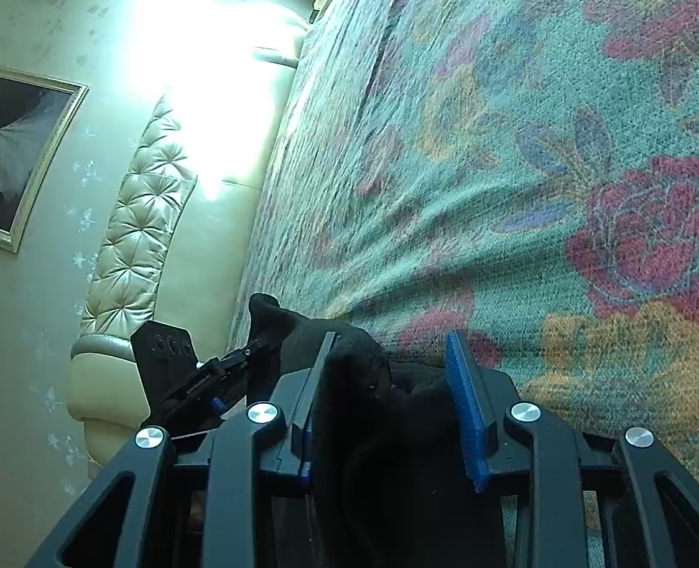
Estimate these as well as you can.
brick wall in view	N
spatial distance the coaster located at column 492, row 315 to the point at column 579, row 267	Not visible
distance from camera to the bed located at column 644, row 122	3.8 in
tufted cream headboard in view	Y
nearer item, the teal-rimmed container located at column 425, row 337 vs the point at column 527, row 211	Not in the image
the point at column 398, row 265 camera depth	9.8 in
